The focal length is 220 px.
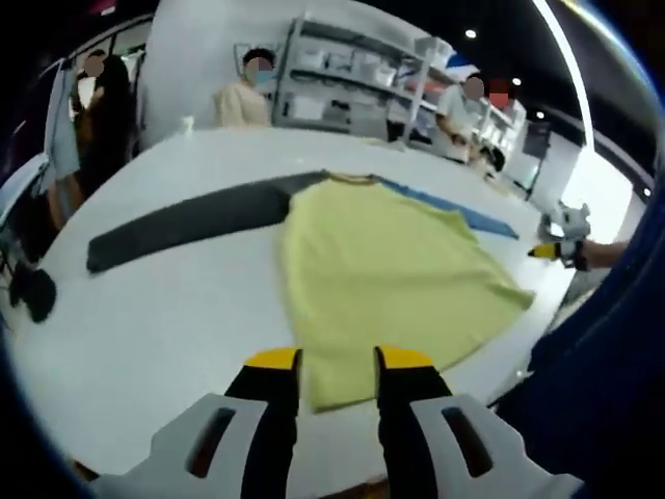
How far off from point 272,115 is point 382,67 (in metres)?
1.382

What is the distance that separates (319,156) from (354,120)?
1394mm

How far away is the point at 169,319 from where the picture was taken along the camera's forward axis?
5.67 inches

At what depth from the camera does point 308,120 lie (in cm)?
201.4

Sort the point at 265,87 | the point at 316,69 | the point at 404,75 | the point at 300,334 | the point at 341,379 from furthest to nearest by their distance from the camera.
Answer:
the point at 404,75 → the point at 265,87 → the point at 316,69 → the point at 300,334 → the point at 341,379

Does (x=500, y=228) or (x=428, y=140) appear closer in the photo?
(x=500, y=228)

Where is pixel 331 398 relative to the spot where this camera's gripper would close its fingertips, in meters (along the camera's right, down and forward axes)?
(-0.002, 0.055, 0.007)

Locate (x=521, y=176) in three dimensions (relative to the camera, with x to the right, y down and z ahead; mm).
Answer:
(3772, -1518, 3185)

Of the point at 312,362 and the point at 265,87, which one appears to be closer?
the point at 312,362

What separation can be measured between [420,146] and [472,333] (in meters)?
2.783

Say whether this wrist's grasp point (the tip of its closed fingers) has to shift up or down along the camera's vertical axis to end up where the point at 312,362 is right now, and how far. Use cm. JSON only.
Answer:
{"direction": "down", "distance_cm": 3.5}

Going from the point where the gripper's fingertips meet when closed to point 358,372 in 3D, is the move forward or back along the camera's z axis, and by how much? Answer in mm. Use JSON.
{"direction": "forward", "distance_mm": 27}

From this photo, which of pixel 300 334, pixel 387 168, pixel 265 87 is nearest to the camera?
pixel 300 334

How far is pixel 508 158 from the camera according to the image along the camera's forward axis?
3.411 m

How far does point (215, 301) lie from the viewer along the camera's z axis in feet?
0.569

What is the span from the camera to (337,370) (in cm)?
15.0

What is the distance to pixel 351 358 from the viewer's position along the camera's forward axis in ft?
0.527

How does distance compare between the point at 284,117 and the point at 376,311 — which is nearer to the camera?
the point at 376,311

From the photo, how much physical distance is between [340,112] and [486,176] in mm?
2000

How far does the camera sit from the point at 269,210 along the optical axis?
0.304 m

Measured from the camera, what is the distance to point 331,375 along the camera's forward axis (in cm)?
14.6

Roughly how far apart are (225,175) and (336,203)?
23.6 cm

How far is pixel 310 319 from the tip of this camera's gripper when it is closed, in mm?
62

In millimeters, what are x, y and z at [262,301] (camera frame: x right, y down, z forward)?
(-68, 47, 188)

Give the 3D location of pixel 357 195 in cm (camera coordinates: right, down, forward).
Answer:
(3.8, -10.1, 40.4)

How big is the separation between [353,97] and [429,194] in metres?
2.656

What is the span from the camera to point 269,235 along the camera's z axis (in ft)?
0.865
